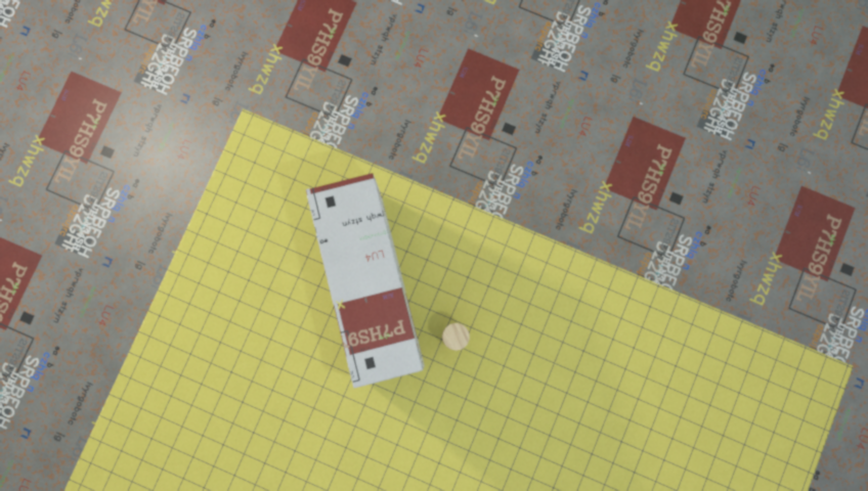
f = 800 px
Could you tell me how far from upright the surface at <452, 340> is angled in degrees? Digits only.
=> 90
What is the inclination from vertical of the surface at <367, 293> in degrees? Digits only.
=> 90
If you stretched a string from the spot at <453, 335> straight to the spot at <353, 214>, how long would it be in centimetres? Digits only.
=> 19.1
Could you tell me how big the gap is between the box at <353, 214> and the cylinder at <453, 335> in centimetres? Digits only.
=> 3.1
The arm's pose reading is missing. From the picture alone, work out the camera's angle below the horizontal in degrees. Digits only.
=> 83
